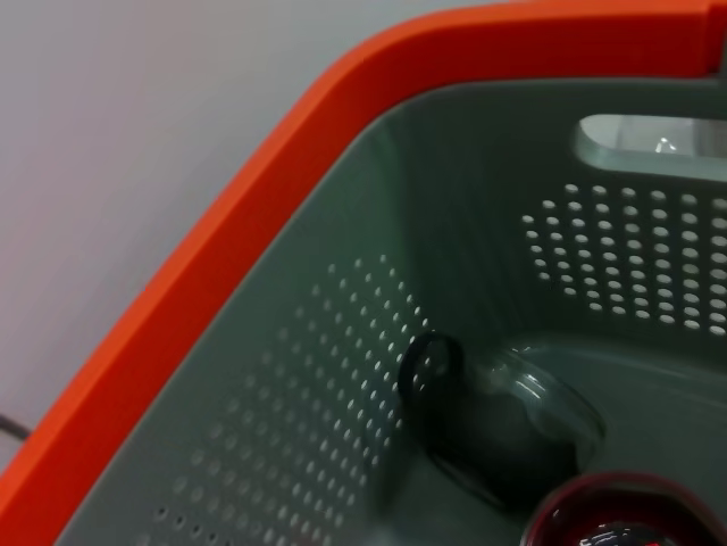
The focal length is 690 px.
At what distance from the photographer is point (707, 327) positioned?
29.6 cm

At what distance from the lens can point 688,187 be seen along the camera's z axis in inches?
9.42

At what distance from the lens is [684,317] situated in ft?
0.979

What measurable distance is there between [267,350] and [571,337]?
18.0 cm

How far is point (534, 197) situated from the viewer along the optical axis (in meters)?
0.267

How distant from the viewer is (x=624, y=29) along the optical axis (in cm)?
20.4

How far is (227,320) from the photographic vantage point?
201 millimetres

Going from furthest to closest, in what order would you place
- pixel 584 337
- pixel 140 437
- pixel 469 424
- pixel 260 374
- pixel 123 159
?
pixel 584 337
pixel 469 424
pixel 123 159
pixel 260 374
pixel 140 437

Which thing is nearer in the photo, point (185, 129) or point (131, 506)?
point (131, 506)

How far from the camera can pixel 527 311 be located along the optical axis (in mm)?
315

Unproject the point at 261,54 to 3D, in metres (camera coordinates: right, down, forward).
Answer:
(-0.037, -0.088, 0.275)

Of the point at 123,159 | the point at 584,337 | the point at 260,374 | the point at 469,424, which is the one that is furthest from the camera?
the point at 584,337

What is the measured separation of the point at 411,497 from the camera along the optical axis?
1.016ft

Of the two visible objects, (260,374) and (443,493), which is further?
(443,493)

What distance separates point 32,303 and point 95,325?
2.7 cm

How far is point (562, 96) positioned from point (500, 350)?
12.7cm

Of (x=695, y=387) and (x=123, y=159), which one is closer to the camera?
(x=123, y=159)

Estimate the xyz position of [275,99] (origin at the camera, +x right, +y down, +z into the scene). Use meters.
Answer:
(-0.033, -0.074, 0.287)

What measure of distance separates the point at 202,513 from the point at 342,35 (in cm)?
20.4

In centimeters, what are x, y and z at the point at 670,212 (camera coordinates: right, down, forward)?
(11.4, -2.4, 25.2)

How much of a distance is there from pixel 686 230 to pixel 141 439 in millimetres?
201

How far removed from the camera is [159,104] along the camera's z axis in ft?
0.818

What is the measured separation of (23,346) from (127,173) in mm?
70
